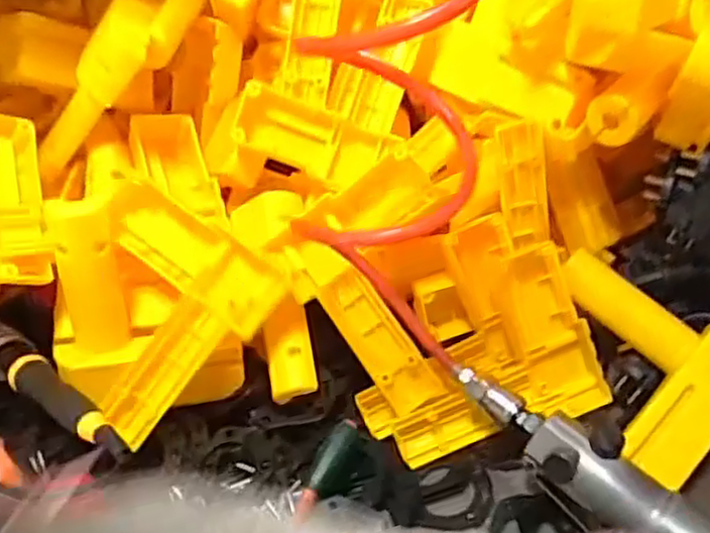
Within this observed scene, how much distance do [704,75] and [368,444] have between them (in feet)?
0.987

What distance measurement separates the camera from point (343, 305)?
0.462 m

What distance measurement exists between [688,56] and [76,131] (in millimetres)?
397

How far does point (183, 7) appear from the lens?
50.0cm

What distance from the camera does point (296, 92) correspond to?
52.6cm

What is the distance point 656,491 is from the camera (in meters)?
0.378

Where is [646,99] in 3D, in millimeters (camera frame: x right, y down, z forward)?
(184, -105, 444)

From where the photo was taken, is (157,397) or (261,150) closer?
(157,397)

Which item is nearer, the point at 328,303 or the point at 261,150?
the point at 328,303

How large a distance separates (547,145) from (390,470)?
0.782 ft

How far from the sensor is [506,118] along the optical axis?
19.33 inches

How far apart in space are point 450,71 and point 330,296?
0.186 metres

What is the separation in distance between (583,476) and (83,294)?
0.312 m

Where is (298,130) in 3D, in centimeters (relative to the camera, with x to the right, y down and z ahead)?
(-4.0, -9.5, 51.3)

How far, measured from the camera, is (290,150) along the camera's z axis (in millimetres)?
517

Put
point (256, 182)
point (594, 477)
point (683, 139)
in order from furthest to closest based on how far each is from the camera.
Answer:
1. point (256, 182)
2. point (683, 139)
3. point (594, 477)

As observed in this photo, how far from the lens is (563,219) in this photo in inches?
20.64

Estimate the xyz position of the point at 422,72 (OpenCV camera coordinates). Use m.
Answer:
(0.050, -0.141, 0.526)

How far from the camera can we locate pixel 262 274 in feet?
1.484

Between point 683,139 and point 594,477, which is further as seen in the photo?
point 683,139

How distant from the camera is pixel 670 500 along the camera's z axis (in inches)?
14.68

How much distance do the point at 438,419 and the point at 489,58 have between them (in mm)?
249

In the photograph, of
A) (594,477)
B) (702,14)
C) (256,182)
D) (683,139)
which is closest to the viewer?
(594,477)
